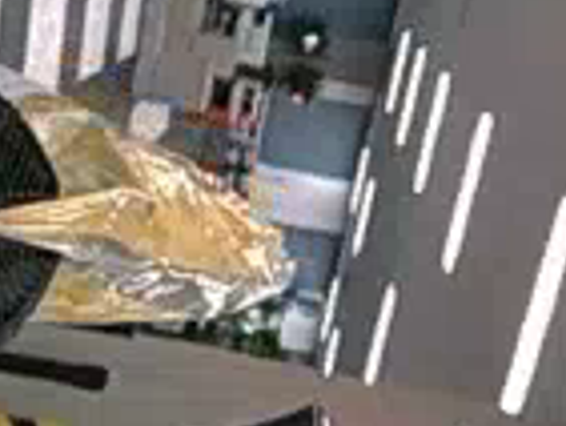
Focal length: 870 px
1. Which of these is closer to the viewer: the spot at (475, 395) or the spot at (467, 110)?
That's the spot at (475, 395).
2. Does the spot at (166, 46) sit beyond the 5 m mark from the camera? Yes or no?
yes
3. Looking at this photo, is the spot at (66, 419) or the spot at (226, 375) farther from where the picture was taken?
My answer is the spot at (226, 375).
